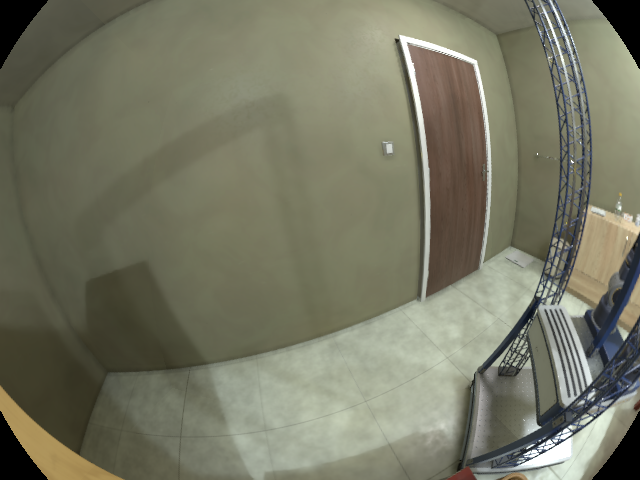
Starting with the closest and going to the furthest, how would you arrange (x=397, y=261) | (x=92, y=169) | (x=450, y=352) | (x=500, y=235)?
(x=92, y=169), (x=450, y=352), (x=397, y=261), (x=500, y=235)

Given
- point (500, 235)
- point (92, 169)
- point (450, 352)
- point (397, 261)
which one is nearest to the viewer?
point (92, 169)

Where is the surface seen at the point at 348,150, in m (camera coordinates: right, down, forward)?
(0.161, -0.507, 1.159)

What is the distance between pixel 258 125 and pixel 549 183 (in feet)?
9.058

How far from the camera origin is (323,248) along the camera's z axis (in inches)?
51.79

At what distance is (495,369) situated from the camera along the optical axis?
29.79 inches

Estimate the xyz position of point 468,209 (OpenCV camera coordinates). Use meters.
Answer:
(1.247, -0.256, 1.530)

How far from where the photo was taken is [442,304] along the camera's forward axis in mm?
1580

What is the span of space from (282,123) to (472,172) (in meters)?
1.499

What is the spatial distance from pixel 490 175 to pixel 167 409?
126.01 inches

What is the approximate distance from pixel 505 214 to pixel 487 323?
1.359 meters

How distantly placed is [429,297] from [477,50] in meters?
2.430

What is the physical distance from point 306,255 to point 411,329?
0.962 meters

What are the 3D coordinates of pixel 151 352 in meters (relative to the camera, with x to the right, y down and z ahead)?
(-1.335, 0.891, 1.203)

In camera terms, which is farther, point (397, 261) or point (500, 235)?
point (500, 235)

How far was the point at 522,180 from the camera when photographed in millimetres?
1677

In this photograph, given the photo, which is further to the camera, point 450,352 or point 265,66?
point 450,352

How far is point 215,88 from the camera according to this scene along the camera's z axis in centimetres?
84.8

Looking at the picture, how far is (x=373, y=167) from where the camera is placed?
4.047 feet

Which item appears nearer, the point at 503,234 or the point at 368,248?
the point at 368,248

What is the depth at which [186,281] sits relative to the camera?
1.135m

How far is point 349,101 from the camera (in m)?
1.062

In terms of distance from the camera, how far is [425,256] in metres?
1.510
